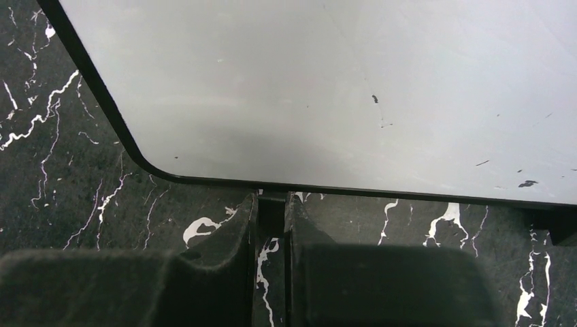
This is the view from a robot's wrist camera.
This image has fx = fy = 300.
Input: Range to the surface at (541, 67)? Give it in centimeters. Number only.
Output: 8.6
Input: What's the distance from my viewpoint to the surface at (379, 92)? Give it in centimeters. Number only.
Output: 9.7
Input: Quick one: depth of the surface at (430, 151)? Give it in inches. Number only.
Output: 4.7
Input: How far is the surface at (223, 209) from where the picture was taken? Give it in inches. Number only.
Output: 6.8
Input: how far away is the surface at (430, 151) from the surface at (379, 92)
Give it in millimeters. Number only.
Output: 40
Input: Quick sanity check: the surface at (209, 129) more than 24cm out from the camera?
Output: No
